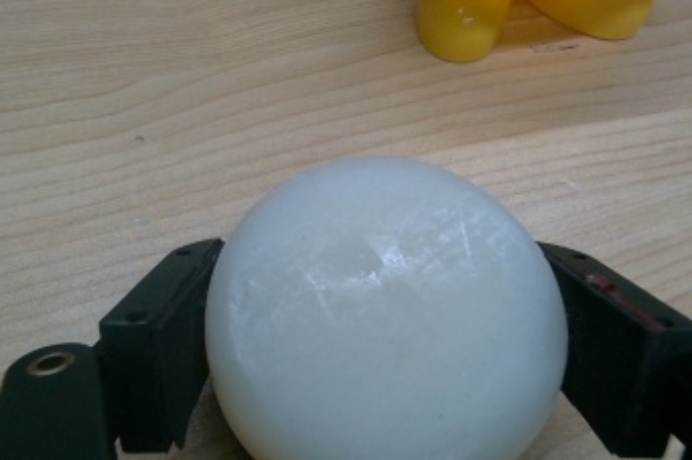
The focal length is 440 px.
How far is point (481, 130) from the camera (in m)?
0.143
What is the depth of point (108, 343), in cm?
6.6
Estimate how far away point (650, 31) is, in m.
0.169
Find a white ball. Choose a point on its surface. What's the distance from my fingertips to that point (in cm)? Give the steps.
Where the fingertips would meet: pixel (368, 272), depth ≈ 11.4 cm
White ball: pixel (386, 325), depth ≈ 7.0 cm
Ahead = object depth − fingertip depth = 7.0 − 11.4 = -4.4 cm
Right of the fingertips ≈ -0.1 cm
Down from the fingertips ≈ 0.6 cm
Distance = √(ahead² + right² + down²) = √((-4.4)² + (-0.1)² + 0.6²) = 4.4 cm
